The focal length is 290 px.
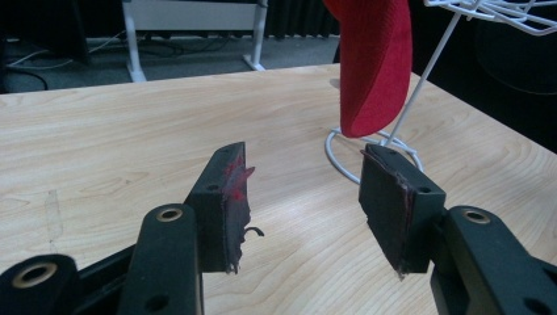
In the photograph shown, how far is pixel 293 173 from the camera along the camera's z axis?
1.119ft

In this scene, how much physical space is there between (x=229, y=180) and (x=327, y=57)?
2.543 m

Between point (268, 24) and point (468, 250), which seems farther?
point (268, 24)

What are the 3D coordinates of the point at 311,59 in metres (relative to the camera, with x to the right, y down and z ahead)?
(0.270, -0.796, 2.307)

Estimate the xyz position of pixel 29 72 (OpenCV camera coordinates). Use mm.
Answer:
(-1238, -423, 1406)

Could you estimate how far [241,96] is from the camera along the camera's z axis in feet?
1.492

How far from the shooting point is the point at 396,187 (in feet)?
0.267

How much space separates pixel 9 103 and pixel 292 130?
1.151ft

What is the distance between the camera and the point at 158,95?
0.415 meters

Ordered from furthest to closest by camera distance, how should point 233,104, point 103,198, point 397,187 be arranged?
point 233,104
point 103,198
point 397,187

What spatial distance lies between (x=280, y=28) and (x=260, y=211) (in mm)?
2476

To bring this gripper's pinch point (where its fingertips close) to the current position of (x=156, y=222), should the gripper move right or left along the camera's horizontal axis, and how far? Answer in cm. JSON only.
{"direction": "left", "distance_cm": 3.9}

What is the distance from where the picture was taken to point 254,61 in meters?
1.905

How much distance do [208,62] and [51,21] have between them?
2.706 feet

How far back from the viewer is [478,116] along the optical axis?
57.4 centimetres

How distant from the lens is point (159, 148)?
330 mm

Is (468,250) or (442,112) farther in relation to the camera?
(442,112)

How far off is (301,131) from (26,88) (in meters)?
1.562

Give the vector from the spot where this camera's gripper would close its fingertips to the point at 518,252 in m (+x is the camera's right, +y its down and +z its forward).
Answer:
(0.039, 0.017, -0.054)

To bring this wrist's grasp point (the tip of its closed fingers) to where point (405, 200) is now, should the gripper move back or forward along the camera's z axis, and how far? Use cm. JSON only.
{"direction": "back", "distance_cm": 3.5}

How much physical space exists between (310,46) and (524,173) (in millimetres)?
2338

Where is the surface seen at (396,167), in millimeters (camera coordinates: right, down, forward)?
(36, 3, 87)

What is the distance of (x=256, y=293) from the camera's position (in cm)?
22.7

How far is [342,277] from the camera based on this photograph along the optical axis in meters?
0.250

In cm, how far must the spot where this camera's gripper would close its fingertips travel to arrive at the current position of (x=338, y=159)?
27.5

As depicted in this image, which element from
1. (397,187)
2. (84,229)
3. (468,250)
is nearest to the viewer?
(468,250)

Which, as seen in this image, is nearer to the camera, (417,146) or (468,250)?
(468,250)
